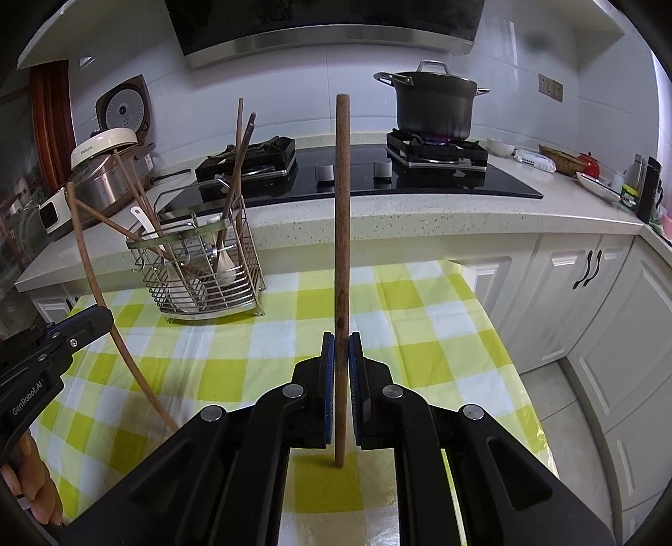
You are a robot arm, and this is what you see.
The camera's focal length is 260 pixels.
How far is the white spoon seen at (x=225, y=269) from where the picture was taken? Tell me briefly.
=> 28.0cm or so.
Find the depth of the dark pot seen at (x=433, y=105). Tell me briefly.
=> About 43.9cm from the camera.
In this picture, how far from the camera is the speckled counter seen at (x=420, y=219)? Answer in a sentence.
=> The speckled counter seen at (x=420, y=219) sits about 34.1cm away.
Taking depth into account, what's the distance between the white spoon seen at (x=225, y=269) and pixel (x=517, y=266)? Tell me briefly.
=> Roughly 53.2cm.
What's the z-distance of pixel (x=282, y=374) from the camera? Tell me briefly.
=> 26.6cm.
